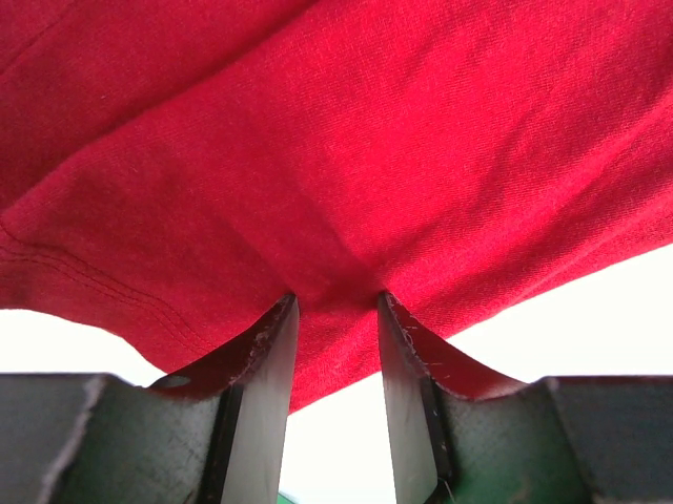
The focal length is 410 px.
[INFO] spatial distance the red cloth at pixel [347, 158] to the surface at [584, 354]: 5.5 inches
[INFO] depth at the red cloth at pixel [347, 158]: 4.6 inches
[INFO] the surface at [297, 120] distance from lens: 4.2 inches
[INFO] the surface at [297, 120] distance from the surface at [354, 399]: 5.4 inches
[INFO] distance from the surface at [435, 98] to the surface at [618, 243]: 3.2 inches
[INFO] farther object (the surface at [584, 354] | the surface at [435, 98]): The surface at [584, 354]
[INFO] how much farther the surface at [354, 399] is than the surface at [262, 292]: 1.9 inches
